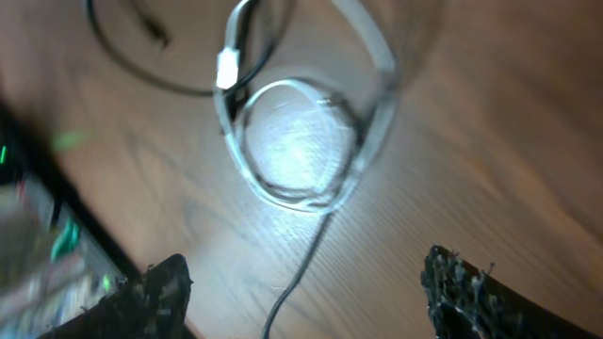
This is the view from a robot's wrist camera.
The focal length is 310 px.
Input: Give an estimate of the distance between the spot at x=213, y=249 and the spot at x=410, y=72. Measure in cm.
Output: 25.0 centimetres
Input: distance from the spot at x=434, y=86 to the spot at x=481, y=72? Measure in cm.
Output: 2.4 centimetres
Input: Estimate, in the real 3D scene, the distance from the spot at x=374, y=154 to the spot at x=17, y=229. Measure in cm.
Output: 50.9 centimetres
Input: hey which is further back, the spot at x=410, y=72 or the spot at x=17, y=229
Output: the spot at x=17, y=229
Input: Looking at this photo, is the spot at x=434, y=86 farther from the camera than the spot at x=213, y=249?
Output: no
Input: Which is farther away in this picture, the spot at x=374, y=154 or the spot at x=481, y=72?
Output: the spot at x=374, y=154
